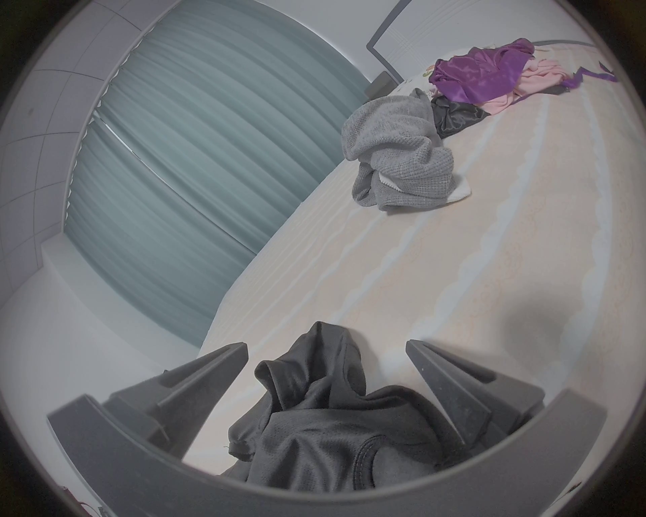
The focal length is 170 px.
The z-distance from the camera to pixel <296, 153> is 1164 mm.
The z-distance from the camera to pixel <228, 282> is 1521 mm.
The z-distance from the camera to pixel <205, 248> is 1340 mm.
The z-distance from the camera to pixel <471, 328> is 74 mm.
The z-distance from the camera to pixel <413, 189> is 152 mm.
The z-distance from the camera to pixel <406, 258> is 146 mm.
